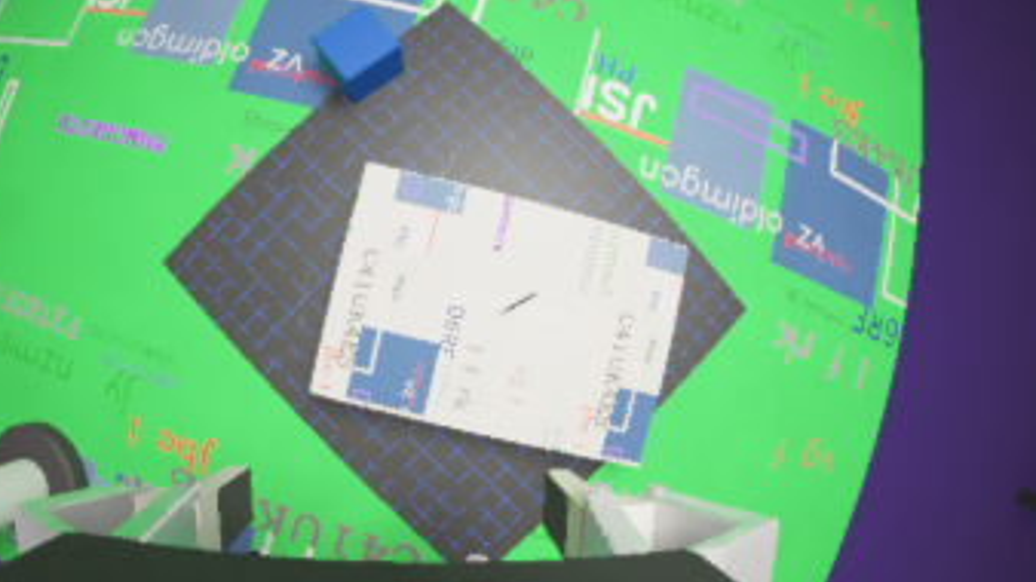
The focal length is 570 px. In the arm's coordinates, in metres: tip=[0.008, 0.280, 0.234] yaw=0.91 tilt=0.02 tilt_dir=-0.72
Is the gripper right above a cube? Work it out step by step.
Cube: pixel (360, 53)
Spot straight below the gripper: (414, 411)
Error right in the picture: about -0.034 m
Error up in the picture: about 0.213 m
Picture right, in the arm's axes = (cos(yaw), sin(yaw)) = (cos(0.91), sin(0.91)) = (0.614, 0.790)
Picture up, in the arm's axes = (-sin(yaw), cos(yaw)) = (-0.790, 0.614)
Move = error right * picture right + error up * picture up = -0.034 * (0.614, 0.790) + 0.213 * (-0.790, 0.614) = (-0.189, 0.104) m
New position = tip + move = (0.008, 0.280) + (-0.189, 0.104) = (-0.181, 0.384) m
Distance to move = sqrt((-0.189)^2 + 0.104^2) = 0.216 m
Lined up (within 0.02 m)? 0.216 >= 0.02, so no
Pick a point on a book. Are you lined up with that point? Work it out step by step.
Book: pixel (476, 356)
Spot straight below the gripper: (414, 411)
Error right in the picture: about 0.036 m
Error up in the picture: about 0.035 m
Picture right, in the arm's axes = (cos(yaw), sin(yaw)) = (cos(0.91), sin(0.91)) = (0.614, 0.790)
Picture up, in the arm's axes = (-sin(yaw), cos(yaw)) = (-0.790, 0.614)
Move = error right * picture right + error up * picture up = 0.036 * (0.614, 0.790) + 0.035 * (-0.790, 0.614) = (-0.006, 0.050) m
New position = tip + move = (0.008, 0.280) + (-0.006, 0.050) = (0.002, 0.330) m
Distance to move = sqrt((-0.006)^2 + 0.050^2) = 0.050 m
Lined up (within 0.02 m)? 0.050 >= 0.02, so no
